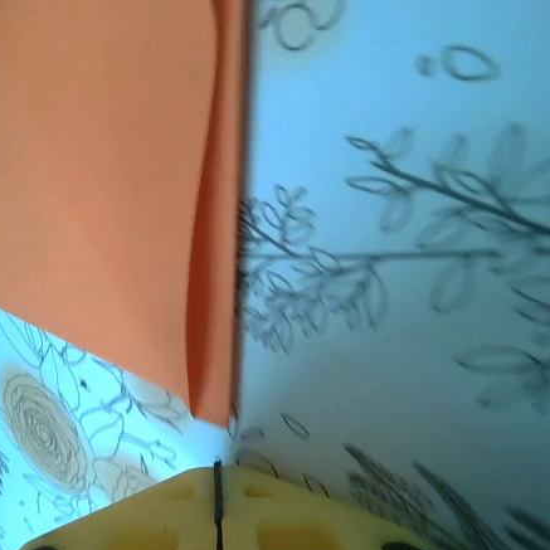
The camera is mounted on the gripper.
For the fingertips to be even with the orange sheet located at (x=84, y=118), the arm must advance 0.019 metres.
Seen from the hand camera, aiming at the orange sheet calls for a shift up.
Relative to the end effector, the orange sheet falls on the left.
